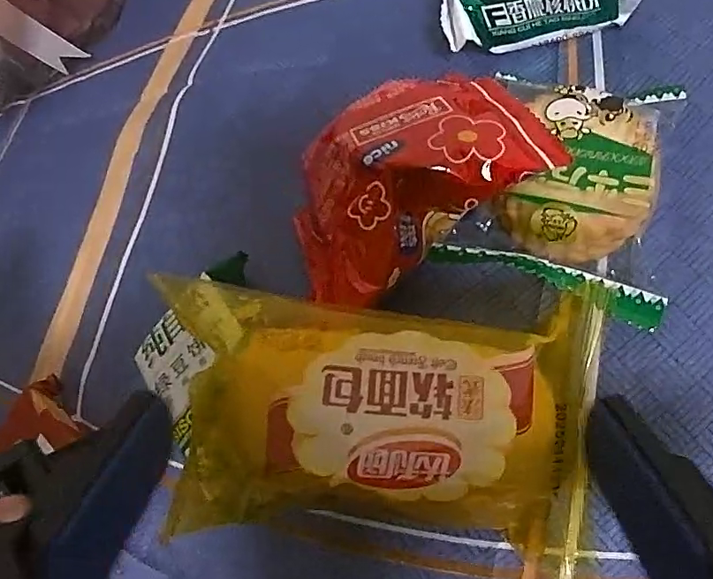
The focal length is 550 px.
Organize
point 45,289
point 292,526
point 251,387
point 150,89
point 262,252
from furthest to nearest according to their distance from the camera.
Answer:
1. point 150,89
2. point 45,289
3. point 262,252
4. point 292,526
5. point 251,387

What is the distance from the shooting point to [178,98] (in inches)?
10.39

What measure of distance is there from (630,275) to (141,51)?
1.056 feet

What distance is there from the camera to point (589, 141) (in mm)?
137

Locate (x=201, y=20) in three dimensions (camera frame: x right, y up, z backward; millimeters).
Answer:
(-96, 162, -293)

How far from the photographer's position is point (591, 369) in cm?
13.5

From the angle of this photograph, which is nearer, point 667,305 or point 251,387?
point 251,387

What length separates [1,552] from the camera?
0.199 ft

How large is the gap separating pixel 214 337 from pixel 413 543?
0.079m

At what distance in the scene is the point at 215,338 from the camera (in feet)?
0.370

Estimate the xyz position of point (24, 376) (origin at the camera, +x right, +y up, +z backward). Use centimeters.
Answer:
(-17.1, -4.8, -24.1)

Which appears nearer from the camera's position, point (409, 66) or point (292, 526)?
point (292, 526)

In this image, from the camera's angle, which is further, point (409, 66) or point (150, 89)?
point (150, 89)

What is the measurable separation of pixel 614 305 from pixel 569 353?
0.078ft

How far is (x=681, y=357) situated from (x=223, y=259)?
0.162m

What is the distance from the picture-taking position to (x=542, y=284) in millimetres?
149

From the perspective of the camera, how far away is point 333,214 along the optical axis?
148 mm

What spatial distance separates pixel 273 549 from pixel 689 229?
0.511 ft

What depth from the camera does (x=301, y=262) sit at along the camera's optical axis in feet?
0.618

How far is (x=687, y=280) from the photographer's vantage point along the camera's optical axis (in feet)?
0.424

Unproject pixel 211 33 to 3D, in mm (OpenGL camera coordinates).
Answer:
(-85, 145, -280)

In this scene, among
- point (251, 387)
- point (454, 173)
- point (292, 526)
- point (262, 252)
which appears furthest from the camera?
point (262, 252)

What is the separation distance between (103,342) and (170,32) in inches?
8.16
